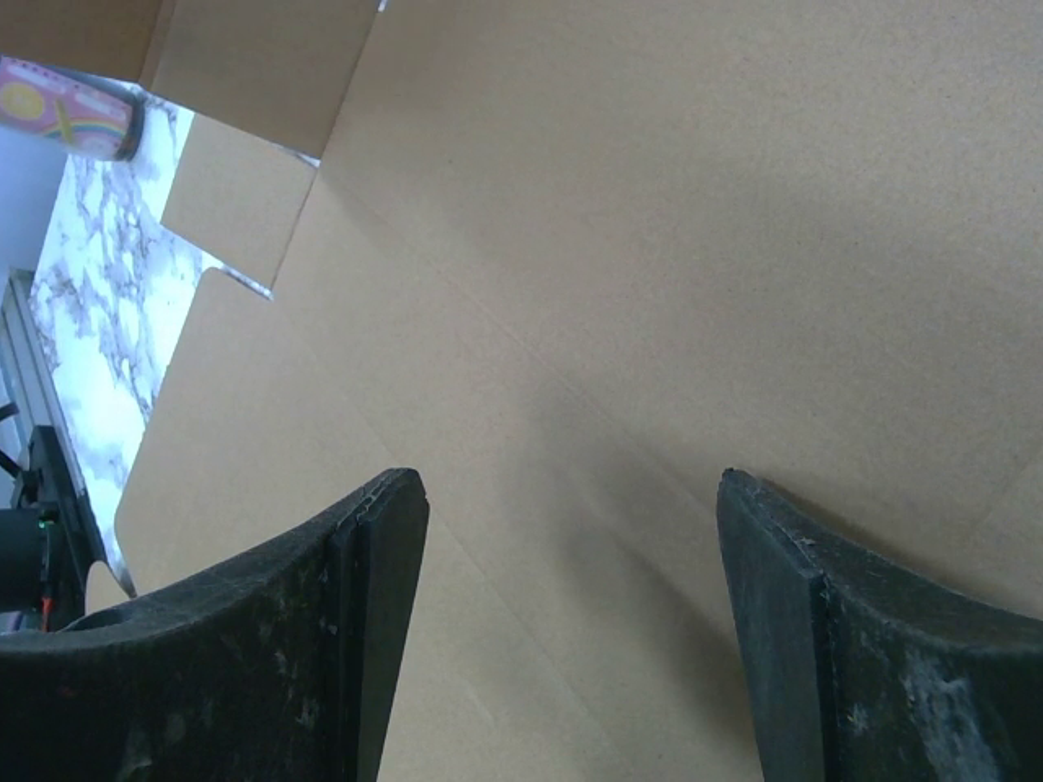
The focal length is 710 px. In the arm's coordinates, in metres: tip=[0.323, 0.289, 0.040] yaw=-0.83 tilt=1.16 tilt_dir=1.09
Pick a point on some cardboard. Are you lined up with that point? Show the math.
Cardboard: at (246, 61)
Where the gripper would land if lowered straight down: (641, 487)
Gap right in the image ~ -0.144 m
Gap up in the image ~ 0.158 m
Image right, in the arm's axes = (cos(yaw), sin(yaw)) = (cos(-0.83), sin(-0.83)) = (0.675, -0.738)
Image up, in the arm's axes = (-sin(yaw), cos(yaw)) = (0.738, 0.675)
Move = gap right * image right + gap up * image up = -0.144 * (0.675, -0.738) + 0.158 * (0.738, 0.675) = (0.019, 0.213) m
Target = tip + move = (0.323, 0.289) + (0.019, 0.213) = (0.342, 0.502) m
Length of the move = sqrt(0.019**2 + 0.213**2) = 0.214 m
Lined up (within 0.02 m)? 0.214 >= 0.02, so no
